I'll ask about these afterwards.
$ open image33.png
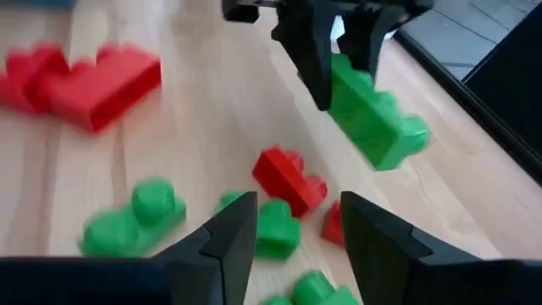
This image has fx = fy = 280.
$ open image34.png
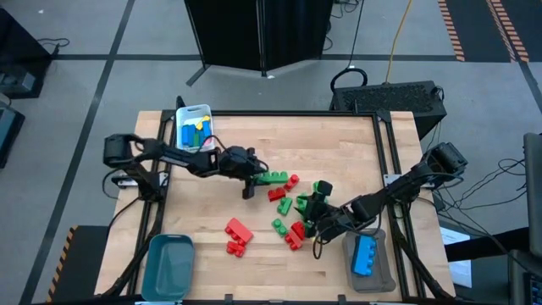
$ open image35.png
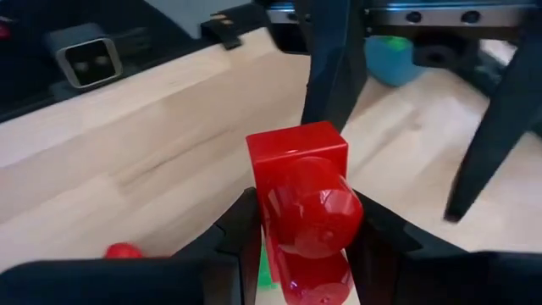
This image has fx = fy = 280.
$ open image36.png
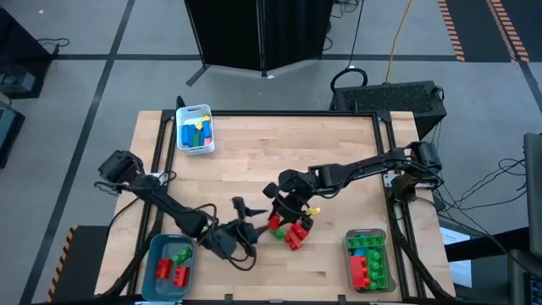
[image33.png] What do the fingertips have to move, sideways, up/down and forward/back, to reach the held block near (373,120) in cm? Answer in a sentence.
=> The TCP reaches the held block near (373,120) after a tool-frame translation of 5.4 centimetres to the right, 1.4 centimetres up and 7.9 centimetres forward.
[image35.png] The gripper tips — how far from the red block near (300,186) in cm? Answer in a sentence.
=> Measured at the fingertips, my distance to the red block near (300,186) is 4.4 centimetres.
